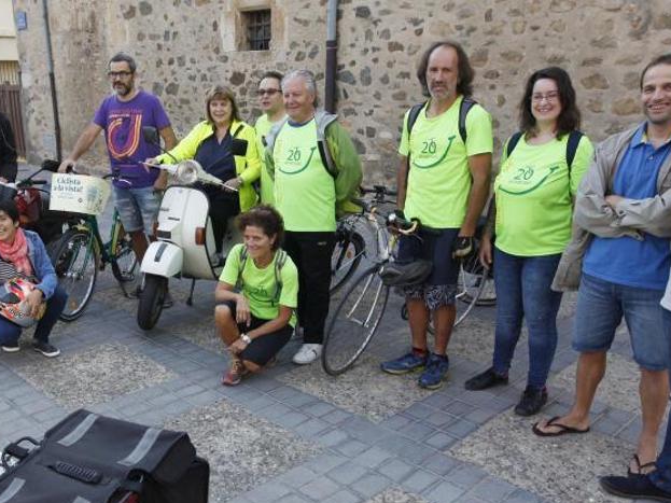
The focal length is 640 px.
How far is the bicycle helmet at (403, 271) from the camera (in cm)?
365.4
